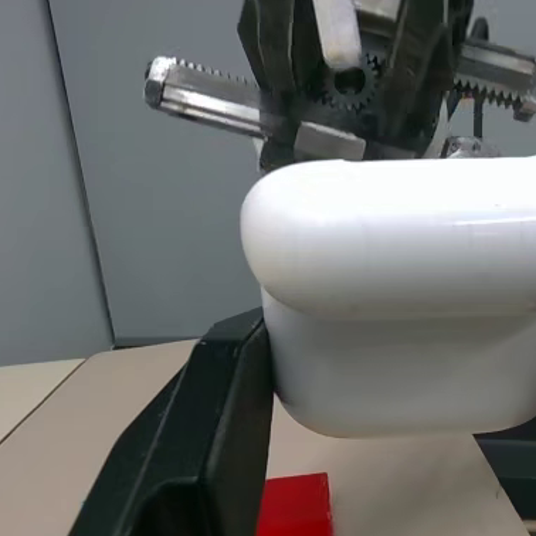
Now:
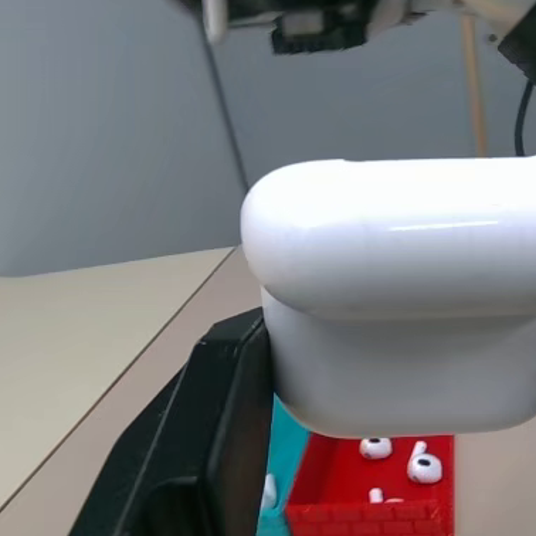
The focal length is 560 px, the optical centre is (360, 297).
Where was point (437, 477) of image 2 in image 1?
out of view
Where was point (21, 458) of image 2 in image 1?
out of view
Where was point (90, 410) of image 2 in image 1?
out of view
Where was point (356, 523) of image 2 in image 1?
out of view
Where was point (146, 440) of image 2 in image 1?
on the gripper
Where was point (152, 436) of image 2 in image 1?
on the gripper
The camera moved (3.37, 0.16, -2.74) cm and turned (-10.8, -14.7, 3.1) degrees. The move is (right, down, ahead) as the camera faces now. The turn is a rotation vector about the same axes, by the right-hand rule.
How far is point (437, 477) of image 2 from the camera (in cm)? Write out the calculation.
Match in image 1: out of view, so can't triangulate
Depth: about 29.3 cm
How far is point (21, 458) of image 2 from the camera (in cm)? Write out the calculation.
Match in image 1: out of view, so can't triangulate
Depth: about 40.1 cm
